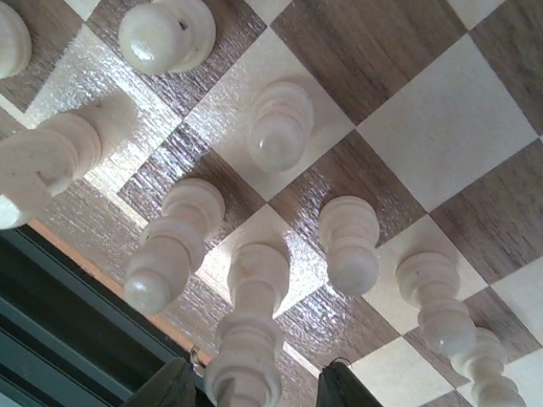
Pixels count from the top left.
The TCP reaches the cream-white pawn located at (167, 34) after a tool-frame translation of 1.6 cm to the left, 7.3 cm up and 0.7 cm forward.
